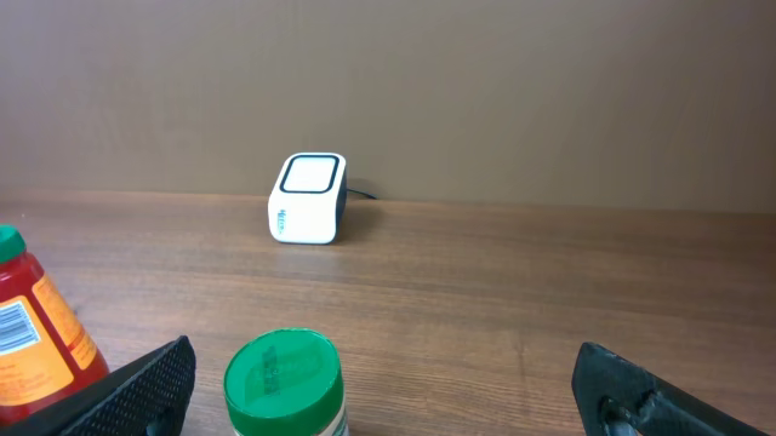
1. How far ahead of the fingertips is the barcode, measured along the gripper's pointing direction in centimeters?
11.3
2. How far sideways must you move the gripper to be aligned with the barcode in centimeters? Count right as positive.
-21.9
